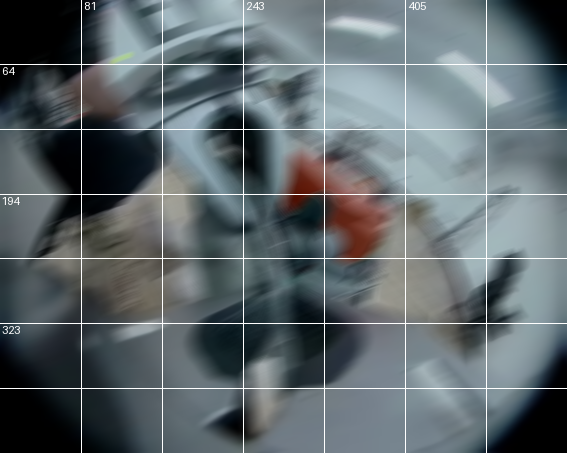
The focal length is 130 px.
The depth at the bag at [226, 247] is 0.11 meters.
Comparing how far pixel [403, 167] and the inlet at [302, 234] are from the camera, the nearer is the inlet at [302, 234].
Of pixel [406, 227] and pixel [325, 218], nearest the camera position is pixel [325, 218].
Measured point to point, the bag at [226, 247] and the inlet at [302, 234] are 0.08 meters apart.
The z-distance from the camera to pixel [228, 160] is 0.12 meters.
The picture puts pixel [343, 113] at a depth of 3.05 meters.
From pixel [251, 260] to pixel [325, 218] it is 0.08 meters.
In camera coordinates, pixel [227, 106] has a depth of 0.08 meters.
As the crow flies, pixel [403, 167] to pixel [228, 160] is 4.50 meters.
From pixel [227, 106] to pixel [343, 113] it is 4.63 meters.
